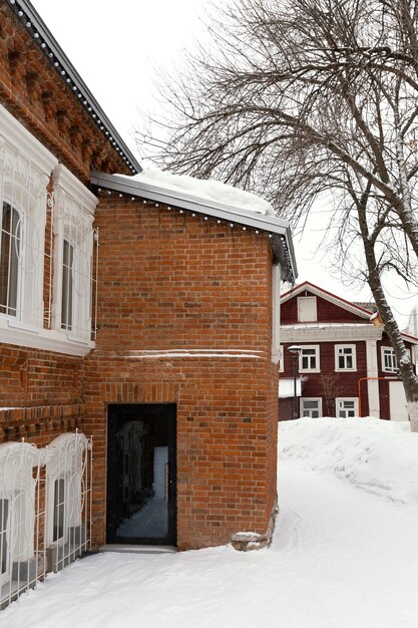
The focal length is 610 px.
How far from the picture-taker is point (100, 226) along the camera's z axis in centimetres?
844

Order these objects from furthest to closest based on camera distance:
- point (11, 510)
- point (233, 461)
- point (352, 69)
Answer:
1. point (352, 69)
2. point (233, 461)
3. point (11, 510)

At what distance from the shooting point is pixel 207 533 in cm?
776

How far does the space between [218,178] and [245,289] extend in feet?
20.6

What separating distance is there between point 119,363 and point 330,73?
23.9 feet

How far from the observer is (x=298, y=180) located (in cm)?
1273

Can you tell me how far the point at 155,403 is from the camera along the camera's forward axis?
27.0ft

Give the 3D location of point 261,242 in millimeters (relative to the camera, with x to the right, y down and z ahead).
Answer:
(694, -954, 8141)

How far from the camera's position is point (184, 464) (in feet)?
25.9

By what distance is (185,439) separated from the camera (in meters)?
7.95

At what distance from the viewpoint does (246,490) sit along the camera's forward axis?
25.4 feet

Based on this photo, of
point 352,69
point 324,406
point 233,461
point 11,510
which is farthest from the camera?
point 324,406

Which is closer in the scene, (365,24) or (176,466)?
(176,466)

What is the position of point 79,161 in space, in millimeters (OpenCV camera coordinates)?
(-1655, -1957, 7824)

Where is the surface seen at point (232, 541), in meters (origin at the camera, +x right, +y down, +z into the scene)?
(0.29, 2.85, 7.67)

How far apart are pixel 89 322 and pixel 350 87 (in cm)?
649

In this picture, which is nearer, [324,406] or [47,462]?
[47,462]

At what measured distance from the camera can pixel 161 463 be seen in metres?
8.12

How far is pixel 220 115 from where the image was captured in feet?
41.9

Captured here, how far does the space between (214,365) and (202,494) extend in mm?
1641

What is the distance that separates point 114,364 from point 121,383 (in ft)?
0.89

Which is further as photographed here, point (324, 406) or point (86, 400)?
point (324, 406)

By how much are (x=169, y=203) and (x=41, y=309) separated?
2467 mm
